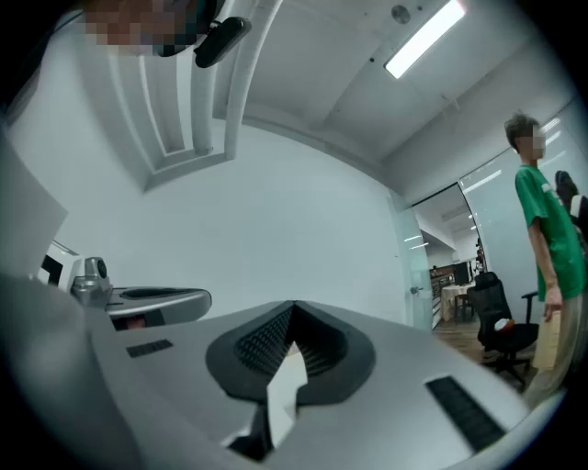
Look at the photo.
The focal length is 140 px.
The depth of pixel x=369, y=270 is 42.1 inches.
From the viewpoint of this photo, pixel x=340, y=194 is 47.6 inches away.
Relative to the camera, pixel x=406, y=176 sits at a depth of 73.8 inches.
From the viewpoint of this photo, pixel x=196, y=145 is 26.7 inches away.
